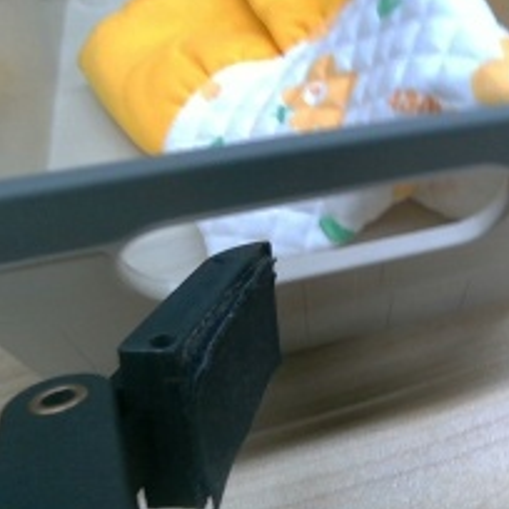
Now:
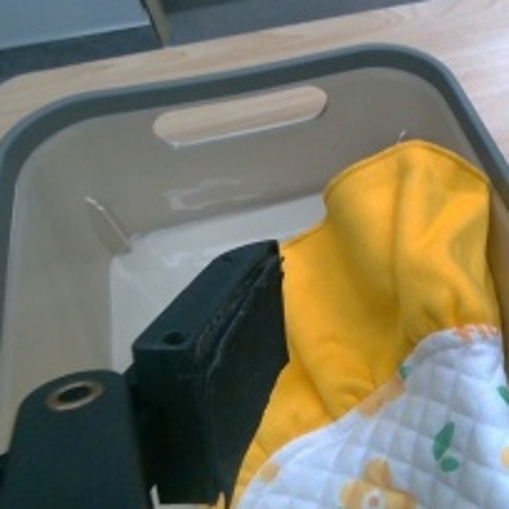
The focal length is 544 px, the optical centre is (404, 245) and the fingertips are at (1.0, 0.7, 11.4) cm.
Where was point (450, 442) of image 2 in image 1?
out of view
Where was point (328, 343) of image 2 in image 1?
out of view
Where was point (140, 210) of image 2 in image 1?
out of view
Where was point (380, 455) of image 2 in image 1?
[325, 52]
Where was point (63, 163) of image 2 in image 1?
out of view
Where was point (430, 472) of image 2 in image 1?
[373, 33]
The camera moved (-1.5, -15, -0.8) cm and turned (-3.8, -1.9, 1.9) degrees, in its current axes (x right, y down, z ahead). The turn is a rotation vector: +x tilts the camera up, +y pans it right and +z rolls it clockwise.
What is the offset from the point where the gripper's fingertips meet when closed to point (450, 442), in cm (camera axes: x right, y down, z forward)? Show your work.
Same point in image 1: out of view, so can't triangulate
Depth by eye ≈ 16.8 cm
Right of the camera = (x − centre x) × depth ÷ focal length = (450 − 404) × 16.8 ÷ 544 = 1.4 cm
Down from the camera = (y − centre y) × depth ÷ focal length = (442 − 245) × 16.8 ÷ 544 = 6.1 cm
Offset = (right, down, depth) − fingertips = (1.4, 6.1, 16.8) − (1.0, 0.7, 11.4) = (0.4, 5.4, 5.4) cm
Between the fingers? no
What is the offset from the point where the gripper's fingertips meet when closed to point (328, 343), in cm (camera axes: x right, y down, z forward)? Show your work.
Same point in image 1: out of view, so can't triangulate
Depth by eye ≈ 21.6 cm
Right of the camera = (x − centre x) × depth ÷ focal length = (328 − 404) × 21.6 ÷ 544 = -3.0 cm
Down from the camera = (y − centre y) × depth ÷ focal length = (343 − 245) × 21.6 ÷ 544 = 3.9 cm
Offset = (right, down, depth) − fingertips = (-3.0, 3.9, 21.6) − (1.0, 0.7, 11.4) = (-4.0, 3.2, 10.2) cm
Between the fingers? no
